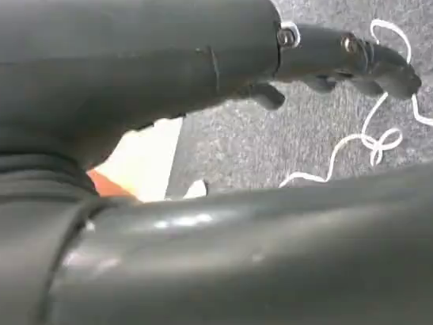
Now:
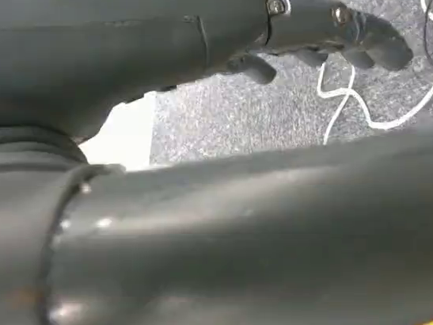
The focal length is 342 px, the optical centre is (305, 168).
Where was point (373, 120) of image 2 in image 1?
[420, 113]
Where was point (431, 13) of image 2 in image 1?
out of view
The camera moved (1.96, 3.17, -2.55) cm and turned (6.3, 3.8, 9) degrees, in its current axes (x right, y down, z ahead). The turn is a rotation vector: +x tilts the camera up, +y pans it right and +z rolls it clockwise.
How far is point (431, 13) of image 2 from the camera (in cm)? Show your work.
Same point in image 1: out of view, so can't triangulate
Depth ≈ 54.2 cm
